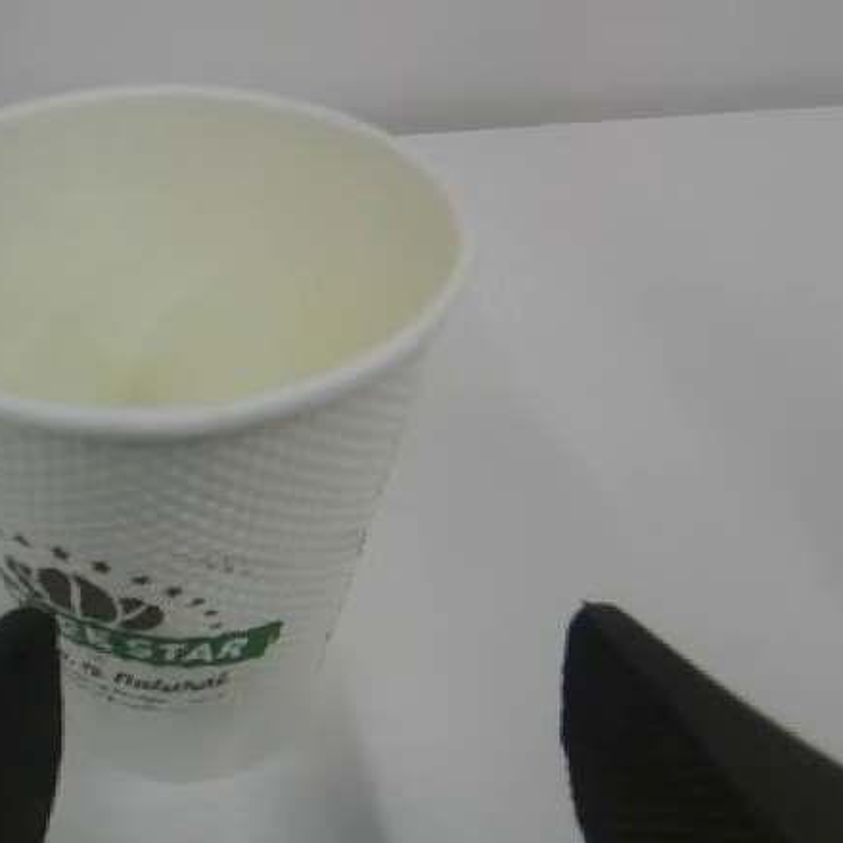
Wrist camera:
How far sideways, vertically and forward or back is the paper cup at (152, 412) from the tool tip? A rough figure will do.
Left: 2 cm; up: 3 cm; forward: 0 cm.
